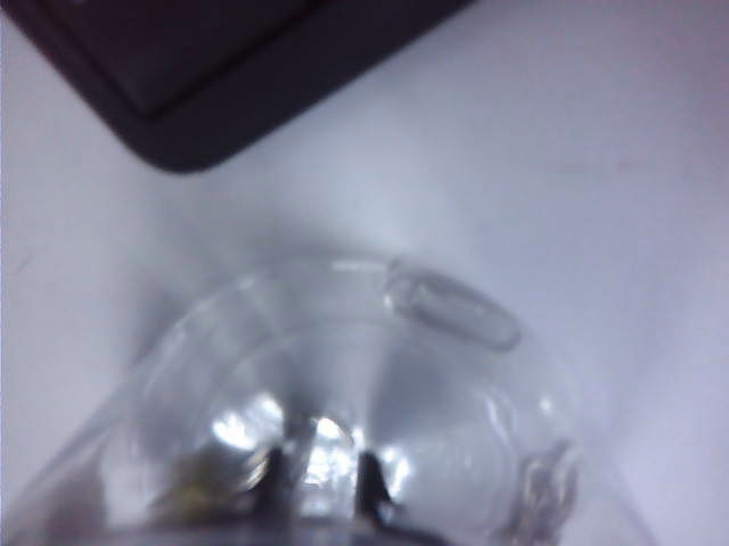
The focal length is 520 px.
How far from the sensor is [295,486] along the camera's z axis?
0.340 feet

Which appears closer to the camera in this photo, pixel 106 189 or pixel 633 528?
pixel 106 189

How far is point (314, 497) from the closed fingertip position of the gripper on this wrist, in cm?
1.2

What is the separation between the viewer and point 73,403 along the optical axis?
0.109 metres

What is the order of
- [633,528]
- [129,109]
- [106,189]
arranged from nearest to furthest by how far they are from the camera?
[129,109], [106,189], [633,528]

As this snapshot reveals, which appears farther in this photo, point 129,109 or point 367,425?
point 367,425

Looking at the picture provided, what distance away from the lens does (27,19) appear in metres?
0.065

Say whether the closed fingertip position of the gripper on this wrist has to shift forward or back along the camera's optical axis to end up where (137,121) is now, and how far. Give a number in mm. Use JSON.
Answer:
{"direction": "back", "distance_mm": 24}

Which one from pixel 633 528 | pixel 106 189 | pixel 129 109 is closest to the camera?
pixel 129 109

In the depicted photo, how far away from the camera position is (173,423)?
0.347 feet

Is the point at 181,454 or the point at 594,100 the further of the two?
the point at 181,454

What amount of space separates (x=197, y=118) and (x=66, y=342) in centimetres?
6.1

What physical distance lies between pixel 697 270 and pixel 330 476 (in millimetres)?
79

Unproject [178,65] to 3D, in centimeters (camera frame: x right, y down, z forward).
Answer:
(-2.5, -2.7, 6.6)

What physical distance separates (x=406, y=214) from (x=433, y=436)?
1.82 inches

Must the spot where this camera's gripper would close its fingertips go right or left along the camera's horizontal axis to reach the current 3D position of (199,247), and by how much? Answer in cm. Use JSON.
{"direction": "left", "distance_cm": 2.3}

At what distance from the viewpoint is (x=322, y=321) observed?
98 mm

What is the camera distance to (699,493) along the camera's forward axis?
11.0 centimetres

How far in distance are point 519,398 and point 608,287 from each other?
0.090 feet

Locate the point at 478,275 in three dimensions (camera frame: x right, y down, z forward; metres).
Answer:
(0.019, 0.000, 0.094)

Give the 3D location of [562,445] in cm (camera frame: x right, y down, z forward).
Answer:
(3.8, 3.5, 10.6)

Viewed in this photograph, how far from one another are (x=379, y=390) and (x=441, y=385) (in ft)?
0.040

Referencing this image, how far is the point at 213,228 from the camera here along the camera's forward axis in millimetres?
94

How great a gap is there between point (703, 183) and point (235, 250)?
8.1 cm

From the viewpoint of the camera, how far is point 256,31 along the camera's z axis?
0.211ft

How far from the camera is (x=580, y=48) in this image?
0.080 meters

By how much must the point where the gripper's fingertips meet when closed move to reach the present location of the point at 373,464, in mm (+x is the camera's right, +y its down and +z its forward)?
(9, 1, 12)
